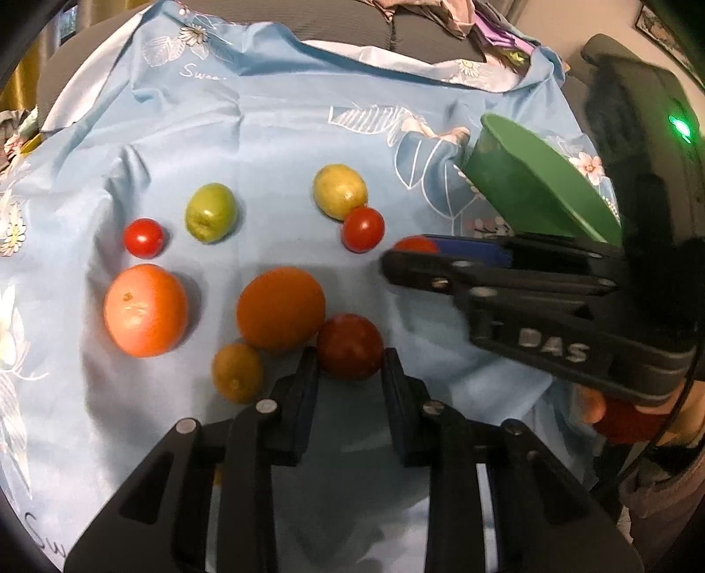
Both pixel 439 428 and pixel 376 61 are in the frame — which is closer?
pixel 439 428

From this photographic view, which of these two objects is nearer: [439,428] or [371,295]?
[439,428]

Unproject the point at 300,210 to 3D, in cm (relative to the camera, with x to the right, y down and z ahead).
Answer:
(-3.7, -5.5, 18.4)

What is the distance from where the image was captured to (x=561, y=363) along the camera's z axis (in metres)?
0.054

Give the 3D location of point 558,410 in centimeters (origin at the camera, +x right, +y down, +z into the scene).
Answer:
(14.2, 8.5, 13.2)

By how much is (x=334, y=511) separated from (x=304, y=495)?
0.60 inches

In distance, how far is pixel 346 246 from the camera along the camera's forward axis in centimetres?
16.8

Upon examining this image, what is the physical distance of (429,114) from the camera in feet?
1.121

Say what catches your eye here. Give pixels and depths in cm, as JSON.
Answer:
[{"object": "soft blue cloth", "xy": [273, 132], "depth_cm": 20.4}, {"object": "big orange", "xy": [281, 307], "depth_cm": 10.4}, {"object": "dark red tomato", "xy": [350, 346], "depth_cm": 11.0}]

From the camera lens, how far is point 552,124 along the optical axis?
48.4cm

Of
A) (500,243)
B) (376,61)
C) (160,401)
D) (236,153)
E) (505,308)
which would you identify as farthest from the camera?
(376,61)

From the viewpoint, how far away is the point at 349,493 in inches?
3.71

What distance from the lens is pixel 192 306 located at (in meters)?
0.130

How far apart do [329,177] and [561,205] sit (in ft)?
0.527

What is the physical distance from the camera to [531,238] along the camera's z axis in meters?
0.134

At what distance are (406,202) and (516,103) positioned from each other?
2.044ft

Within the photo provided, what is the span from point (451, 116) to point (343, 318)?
15.70 inches

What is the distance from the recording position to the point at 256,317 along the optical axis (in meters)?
0.103
